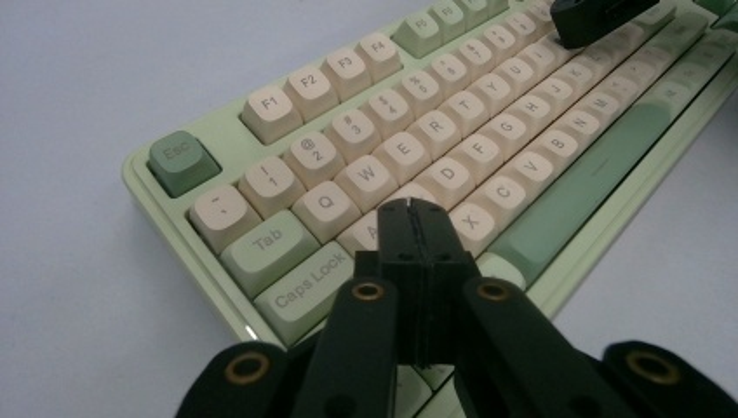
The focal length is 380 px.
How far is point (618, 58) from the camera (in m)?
0.192
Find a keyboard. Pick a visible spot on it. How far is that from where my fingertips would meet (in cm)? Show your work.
Where the fingertips would meet: at (401, 234), depth: about 11.4 cm
Keyboard: at (288, 122), depth: about 14.6 cm
Forward = object depth - fingertip depth = 14.6 - 11.4 = 3.2 cm
Right of the fingertips: about -4.1 cm
Down from the fingertips: about -4.1 cm
Straight-line distance = sqrt(forward^2 + right^2 + down^2) = sqrt(3.2^2 + (-4.1)^2 + (-4.1)^2) = 6.6 cm
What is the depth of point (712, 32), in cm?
21.5
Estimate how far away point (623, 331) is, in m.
0.143
